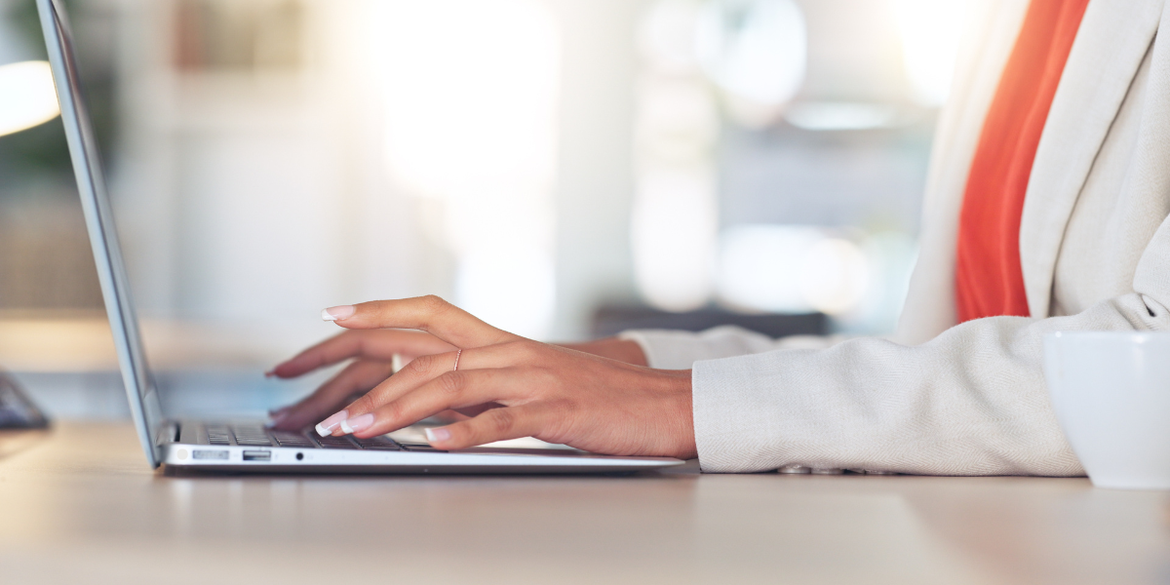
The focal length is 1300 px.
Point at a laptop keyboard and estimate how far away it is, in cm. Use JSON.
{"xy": [302, 440], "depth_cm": 56.6}
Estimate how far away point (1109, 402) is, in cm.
47.3
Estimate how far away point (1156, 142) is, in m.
0.59
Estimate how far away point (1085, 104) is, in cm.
64.9
